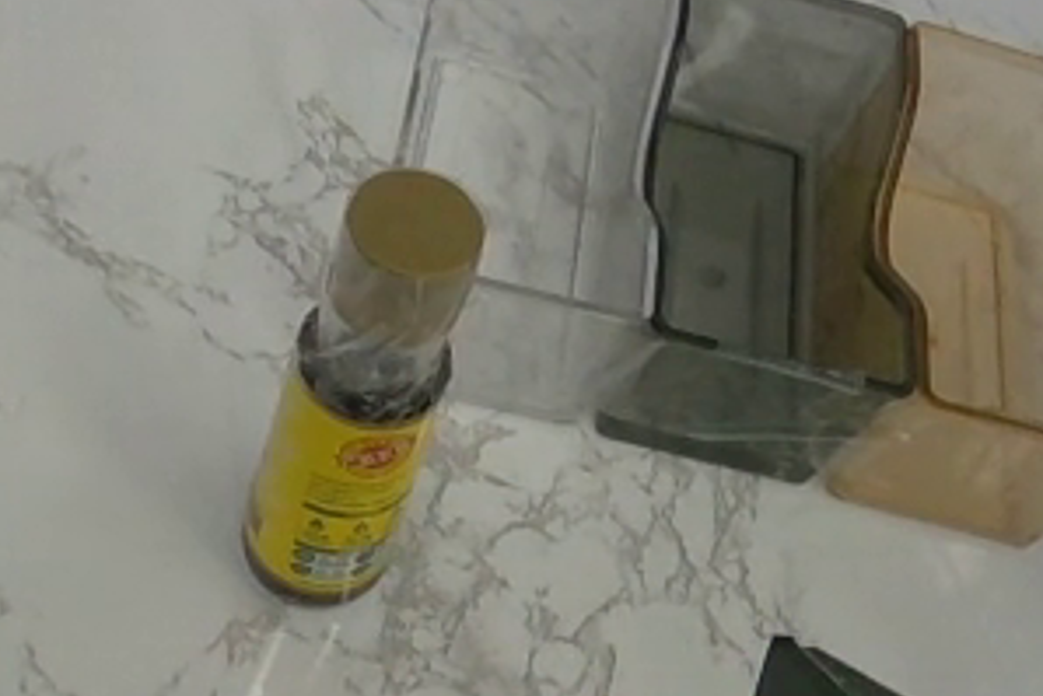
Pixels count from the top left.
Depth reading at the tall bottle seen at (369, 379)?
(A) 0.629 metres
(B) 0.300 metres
(B)
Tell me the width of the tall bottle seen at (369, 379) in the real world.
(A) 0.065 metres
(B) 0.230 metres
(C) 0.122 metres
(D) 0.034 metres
(D)
